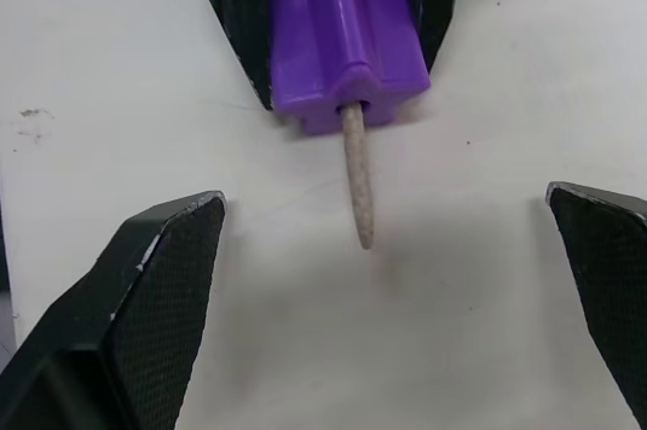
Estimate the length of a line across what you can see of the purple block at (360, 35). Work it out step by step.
Actual size ≈ 3.0 cm
Edges: (272, 49), (414, 27)
Size in the image = √((414 - 272)² + (49 - 27)²) = 144 px
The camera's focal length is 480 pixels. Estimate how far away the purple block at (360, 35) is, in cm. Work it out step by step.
Depth = focal length · actual size / size in the image = 480 · 3.0 / 144 = 10.0 cm
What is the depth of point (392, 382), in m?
0.100
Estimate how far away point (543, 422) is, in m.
0.096
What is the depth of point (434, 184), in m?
0.111
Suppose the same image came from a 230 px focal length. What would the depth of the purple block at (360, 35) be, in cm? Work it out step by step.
Depth = focal length · actual size / size in the image = 230 · 3.0 / 144 = 4.8 cm
